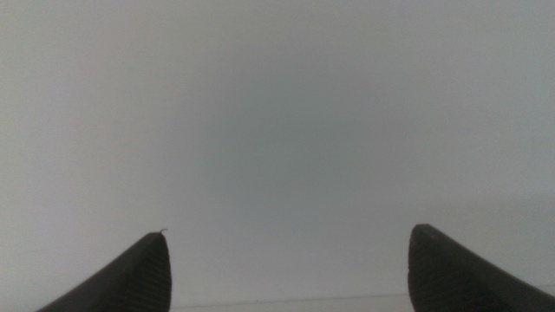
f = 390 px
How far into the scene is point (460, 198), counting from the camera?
approximately 61.9 cm
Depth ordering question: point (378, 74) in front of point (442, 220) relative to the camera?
yes
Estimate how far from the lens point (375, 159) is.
approximately 58.8 cm
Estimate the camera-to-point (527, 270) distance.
approximately 67.6 cm
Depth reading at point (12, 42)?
approximately 51.0 cm
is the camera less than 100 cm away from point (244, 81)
yes
